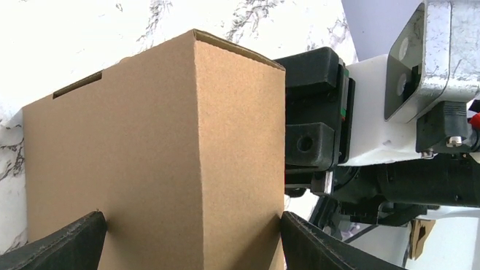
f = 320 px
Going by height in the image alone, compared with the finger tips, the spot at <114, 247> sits lower.
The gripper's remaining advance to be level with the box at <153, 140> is 0.8 cm.
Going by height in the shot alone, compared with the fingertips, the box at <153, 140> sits higher.
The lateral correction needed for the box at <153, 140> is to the left.
